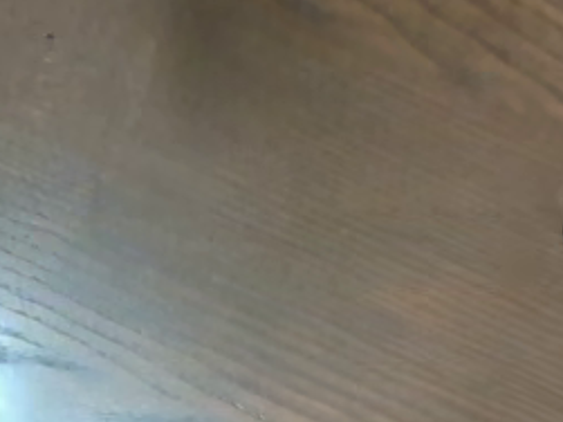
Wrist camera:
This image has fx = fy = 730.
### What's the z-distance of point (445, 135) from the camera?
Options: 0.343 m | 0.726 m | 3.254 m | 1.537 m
0.343 m

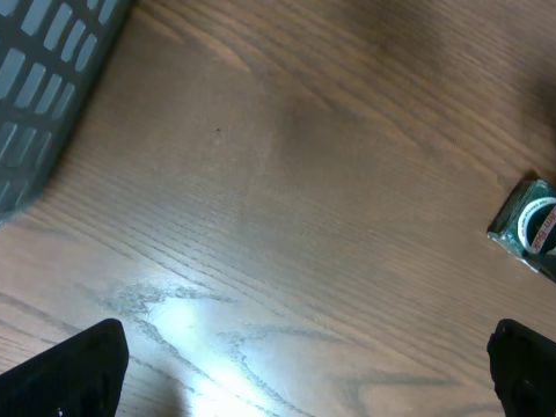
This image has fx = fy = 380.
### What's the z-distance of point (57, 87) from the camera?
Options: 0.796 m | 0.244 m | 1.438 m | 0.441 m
0.244 m

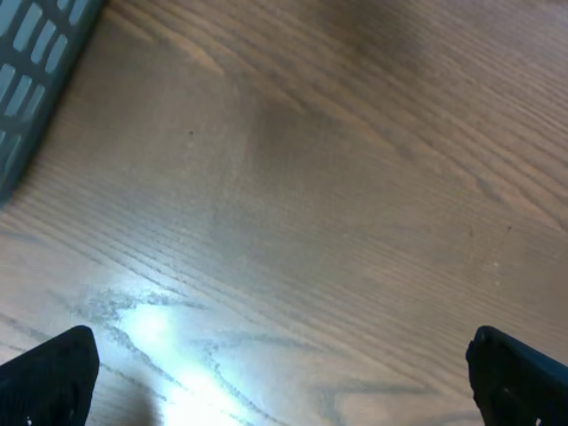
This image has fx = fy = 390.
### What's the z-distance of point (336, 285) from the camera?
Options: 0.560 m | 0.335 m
0.335 m

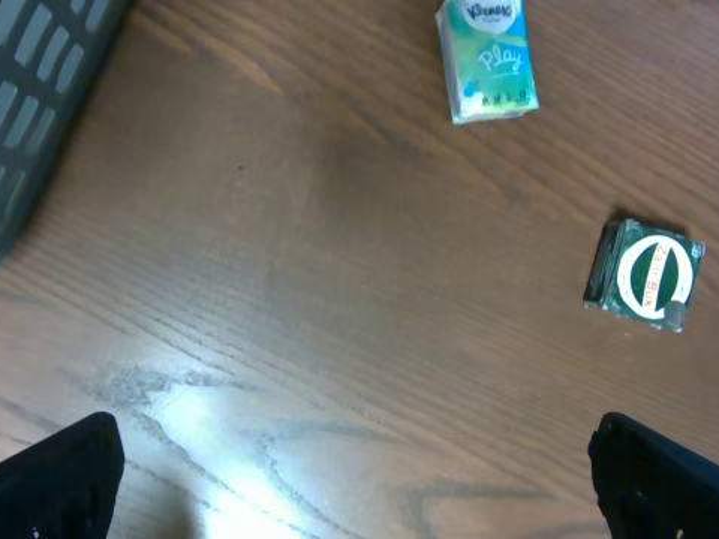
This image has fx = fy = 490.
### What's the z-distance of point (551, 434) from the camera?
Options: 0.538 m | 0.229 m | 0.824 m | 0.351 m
0.351 m

